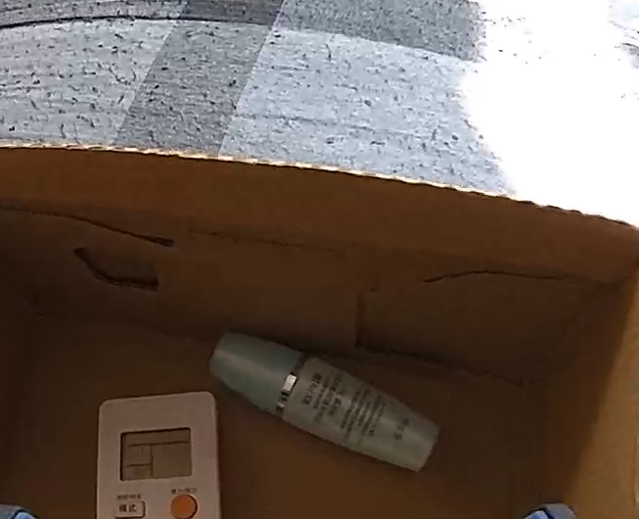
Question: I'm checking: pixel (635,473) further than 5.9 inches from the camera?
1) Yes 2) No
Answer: 2) No

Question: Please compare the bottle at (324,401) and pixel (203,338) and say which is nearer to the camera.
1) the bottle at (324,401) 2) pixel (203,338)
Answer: 1) the bottle at (324,401)

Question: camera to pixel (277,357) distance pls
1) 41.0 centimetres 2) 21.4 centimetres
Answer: 2) 21.4 centimetres

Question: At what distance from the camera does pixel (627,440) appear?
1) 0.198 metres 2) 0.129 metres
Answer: 2) 0.129 metres

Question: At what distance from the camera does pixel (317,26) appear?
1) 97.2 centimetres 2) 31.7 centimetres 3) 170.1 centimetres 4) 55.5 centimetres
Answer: 2) 31.7 centimetres

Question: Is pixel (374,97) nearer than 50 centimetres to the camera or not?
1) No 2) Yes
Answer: 2) Yes

